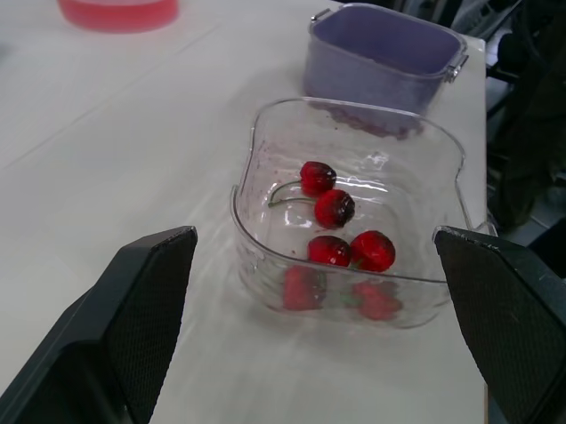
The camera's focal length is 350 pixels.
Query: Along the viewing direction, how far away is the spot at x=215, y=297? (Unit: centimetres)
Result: 22.7
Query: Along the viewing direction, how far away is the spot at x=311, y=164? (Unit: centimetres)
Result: 29.4
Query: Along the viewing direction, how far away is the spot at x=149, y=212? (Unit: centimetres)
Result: 26.8
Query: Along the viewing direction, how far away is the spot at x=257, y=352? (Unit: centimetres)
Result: 20.9
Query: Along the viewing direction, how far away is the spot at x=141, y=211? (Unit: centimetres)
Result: 26.9
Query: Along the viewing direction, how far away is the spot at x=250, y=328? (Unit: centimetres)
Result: 21.8
